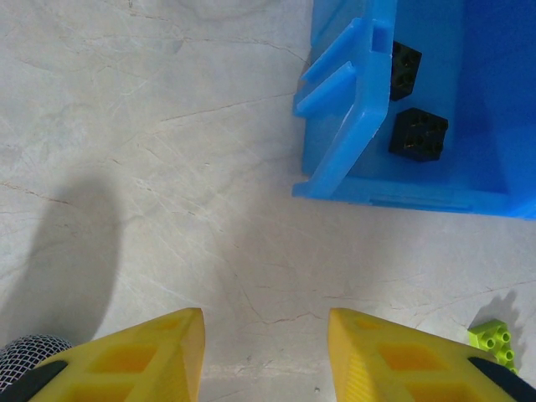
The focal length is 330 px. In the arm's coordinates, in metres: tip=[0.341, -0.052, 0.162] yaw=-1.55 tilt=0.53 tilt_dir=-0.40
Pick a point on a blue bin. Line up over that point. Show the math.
Blue bin: pixel (475, 81)
Spot straight below the gripper: (217, 257)
Offset right in the picture ~ 0.194 m
Offset up in the picture ~ 0.131 m
Picture right, in the arm's axes = (cos(yaw), sin(yaw)) = (cos(-1.55), sin(-1.55)) = (0.021, -1.000)
Picture up, in the arm's axes = (-sin(yaw), cos(yaw)) = (1.000, 0.021)
Move = offset right * picture right + offset up * picture up = 0.194 * (0.021, -1.000) + 0.131 * (1.000, 0.021) = (0.135, -0.191) m
New position = tip + move = (0.341, -0.052) + (0.135, -0.191) = (0.476, -0.243) m
Length of the move = sqrt(0.135**2 + (-0.191)**2) = 0.234 m
Lined up to begin with (within 0.02 m)? 0.234 >= 0.02, so no
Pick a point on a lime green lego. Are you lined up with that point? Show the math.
Lime green lego: pixel (490, 337)
Spot straight below the gripper: (217, 257)
Offset right in the picture ~ 0.223 m
Offset up in the picture ~ -0.073 m
Picture right, in the arm's axes = (cos(yaw), sin(yaw)) = (cos(-1.55), sin(-1.55)) = (0.021, -1.000)
Picture up, in the arm's axes = (-sin(yaw), cos(yaw)) = (1.000, 0.021)
Move = offset right * picture right + offset up * picture up = 0.223 * (0.021, -1.000) + (-0.073) * (1.000, 0.021) = (-0.068, -0.225) m
New position = tip + move = (0.341, -0.052) + (-0.068, -0.225) = (0.273, -0.277) m
Length of the move = sqrt((-0.068)**2 + (-0.225)**2) = 0.235 m
Lined up (within 0.02 m)? 0.235 >= 0.02, so no
